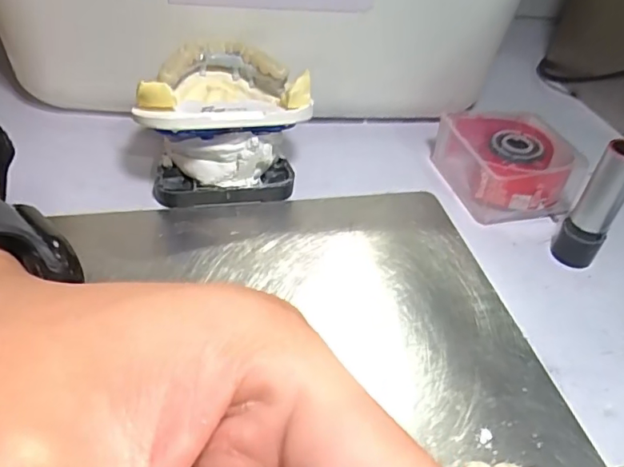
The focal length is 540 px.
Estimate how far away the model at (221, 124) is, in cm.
26.5
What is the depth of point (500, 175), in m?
0.266
